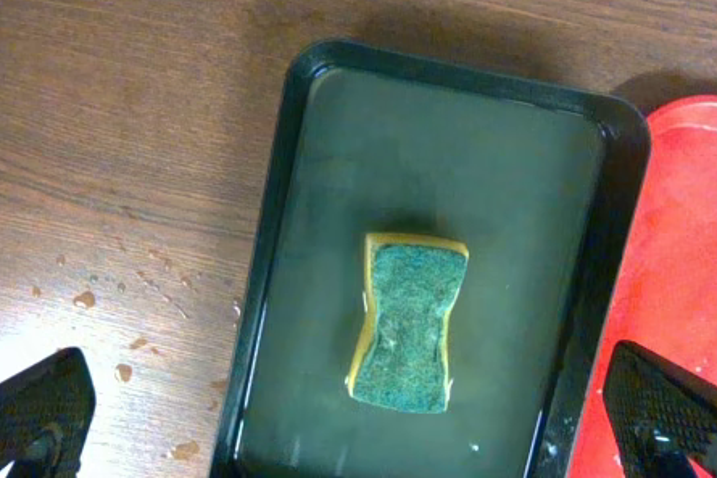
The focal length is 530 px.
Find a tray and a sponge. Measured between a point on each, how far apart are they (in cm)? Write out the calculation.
Tray: at (427, 147), depth ≈ 30.5 cm
Sponge: at (400, 382), depth ≈ 28.8 cm
Offset in the image plane ≈ 13.2 cm
Depth offset = 30.5 − 28.8 = 1.7 cm
Straight-line distance = √(offset in the image plane² + depth offset²) = √(13.2² + 1.7²) = 13.3 cm
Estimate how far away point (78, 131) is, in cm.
31.7
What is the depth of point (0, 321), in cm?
32.6
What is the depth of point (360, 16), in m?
0.307
